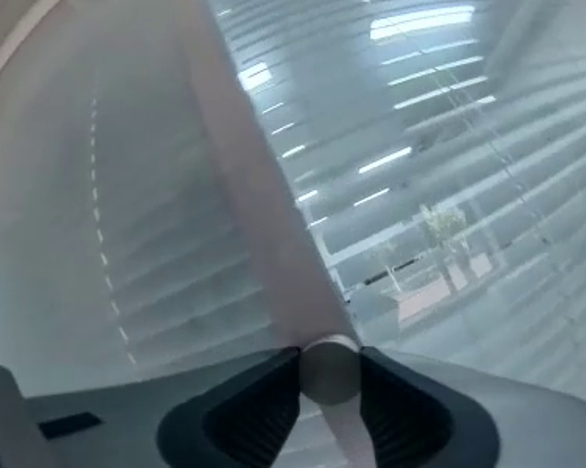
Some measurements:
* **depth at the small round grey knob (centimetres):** 9.9
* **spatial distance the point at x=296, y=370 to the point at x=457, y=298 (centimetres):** 10.7
